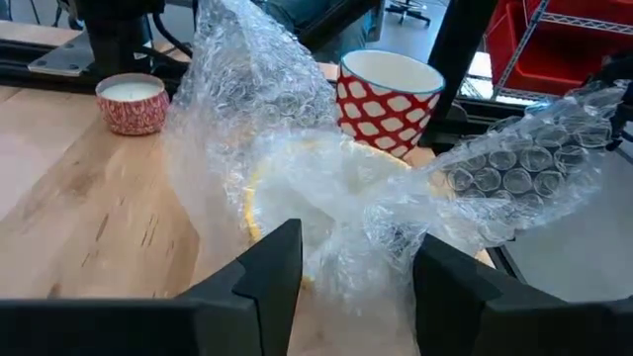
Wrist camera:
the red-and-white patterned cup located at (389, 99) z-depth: 23 centimetres
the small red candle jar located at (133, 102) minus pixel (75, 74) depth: -5 centimetres
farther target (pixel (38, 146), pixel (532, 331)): pixel (38, 146)
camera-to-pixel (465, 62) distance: 33 centimetres
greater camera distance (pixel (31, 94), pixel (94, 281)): pixel (31, 94)
